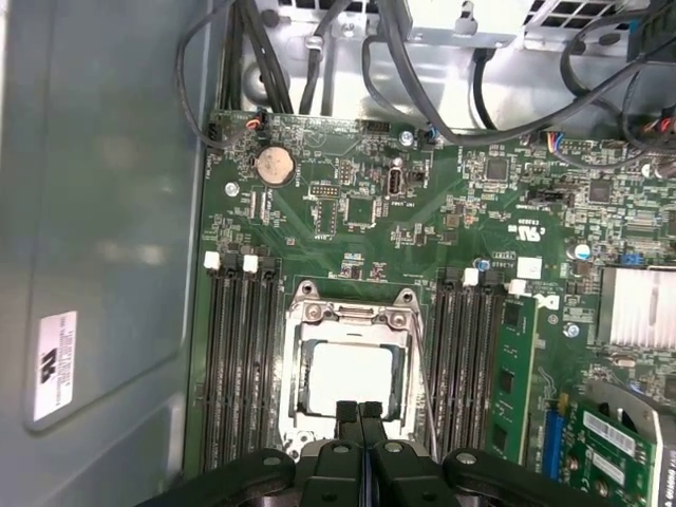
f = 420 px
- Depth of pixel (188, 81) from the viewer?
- 20.9 centimeters
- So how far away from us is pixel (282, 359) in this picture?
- 23.4 centimeters
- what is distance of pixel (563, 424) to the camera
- 22.1 centimeters
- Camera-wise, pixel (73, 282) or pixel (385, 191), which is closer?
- pixel (73, 282)
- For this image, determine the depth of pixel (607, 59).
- 24.4 centimeters
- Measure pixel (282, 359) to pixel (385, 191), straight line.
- 11.0 centimeters
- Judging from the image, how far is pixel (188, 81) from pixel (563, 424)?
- 26.3 centimeters
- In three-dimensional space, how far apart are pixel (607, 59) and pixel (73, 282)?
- 29.6 centimeters
